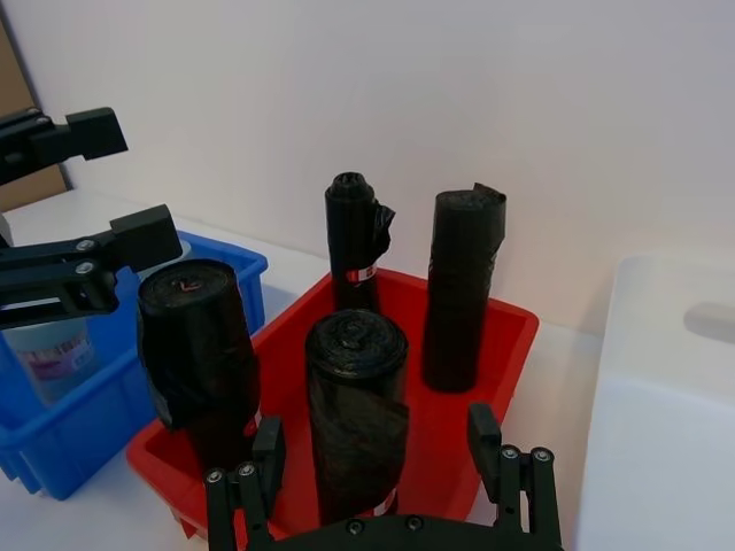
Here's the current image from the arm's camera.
Operator: Edge to edge, how wide is the black roll at (467, 217) in centimeters?
Robot: 4.2
Operator: i need the depth for the black roll at (467, 217)
(in centimeters)
Robot: 29.0
